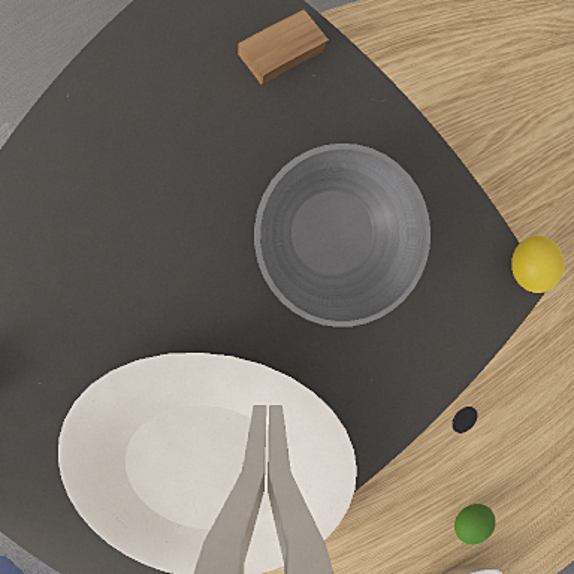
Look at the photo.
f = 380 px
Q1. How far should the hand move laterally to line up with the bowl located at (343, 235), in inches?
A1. Right 1.7 in.

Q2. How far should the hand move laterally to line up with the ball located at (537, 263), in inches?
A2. Right 6.8 in.

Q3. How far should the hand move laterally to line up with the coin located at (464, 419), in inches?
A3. Right 6.0 in.

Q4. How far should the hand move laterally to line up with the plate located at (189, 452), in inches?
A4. Left 2.2 in.

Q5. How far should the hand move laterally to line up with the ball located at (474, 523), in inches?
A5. Right 7.0 in.

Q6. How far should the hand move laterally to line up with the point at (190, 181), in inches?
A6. Left 1.8 in.

